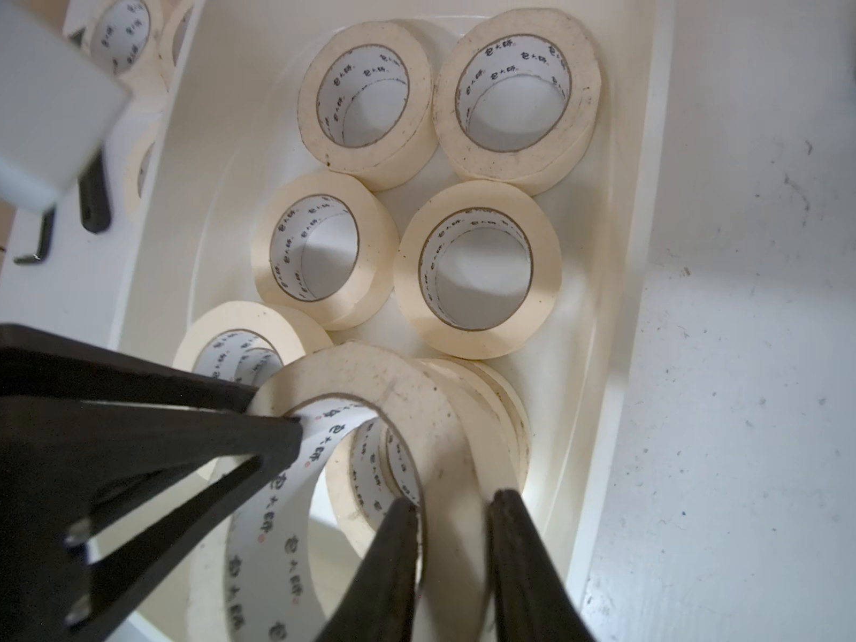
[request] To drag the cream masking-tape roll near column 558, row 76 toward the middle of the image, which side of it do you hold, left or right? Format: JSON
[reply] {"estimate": "left"}
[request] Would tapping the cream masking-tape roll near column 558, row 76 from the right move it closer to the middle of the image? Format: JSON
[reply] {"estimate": "yes"}
